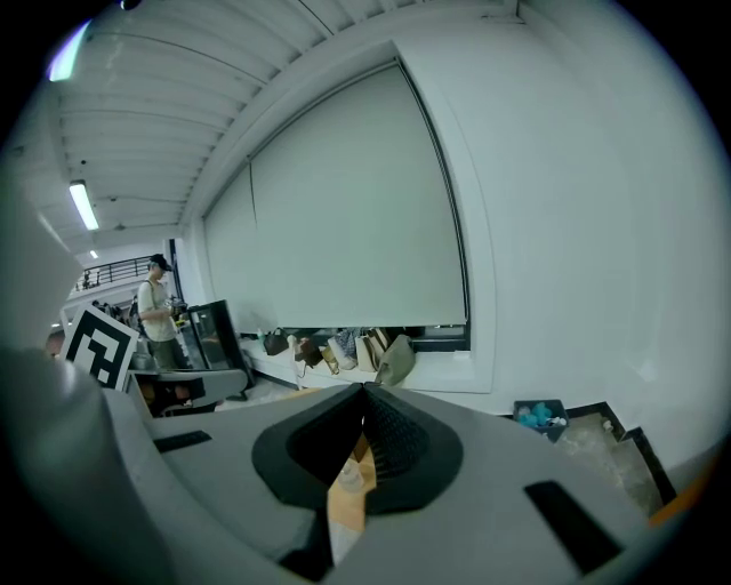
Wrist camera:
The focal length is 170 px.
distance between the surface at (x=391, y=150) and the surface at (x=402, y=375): 54.1 inches
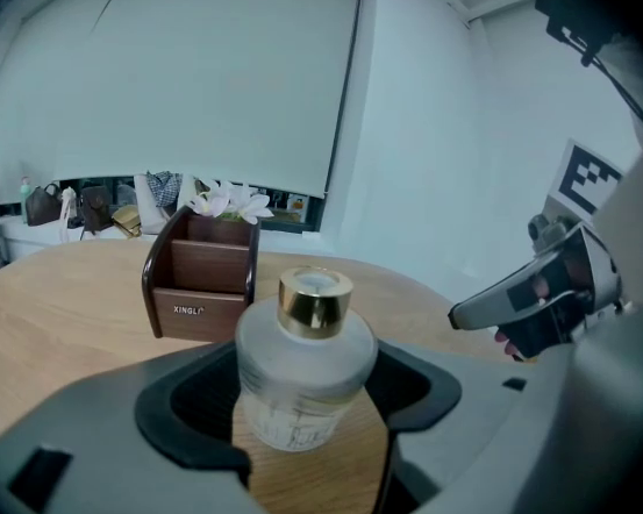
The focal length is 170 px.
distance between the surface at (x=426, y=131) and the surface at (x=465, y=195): 22.6 inches
